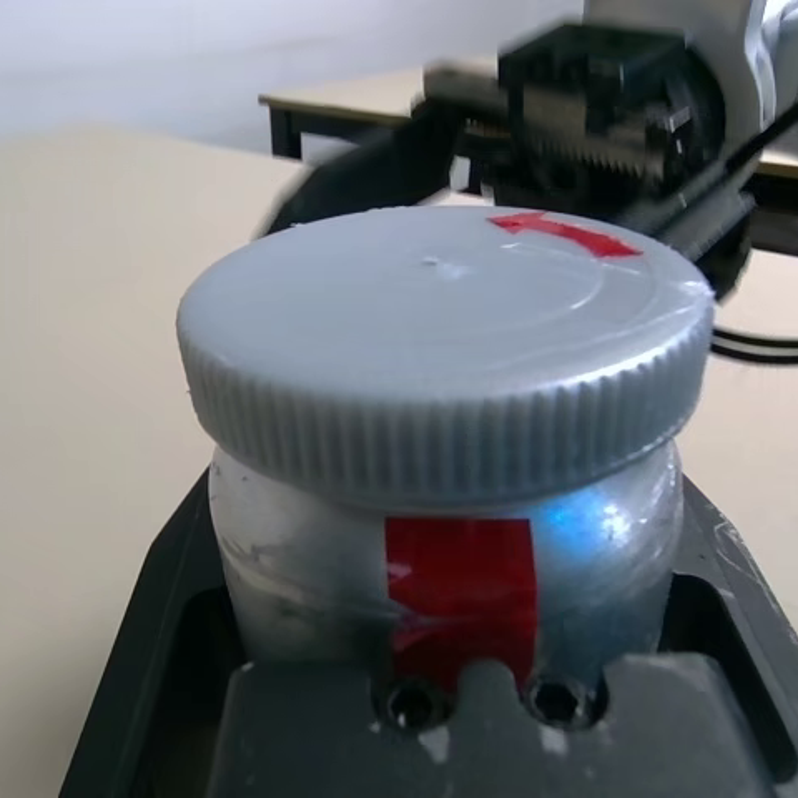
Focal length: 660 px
Let's figure out how wide the small cylindrical pill bottle is.
0.057m
Report the depth value at the small cylindrical pill bottle.
0.065m
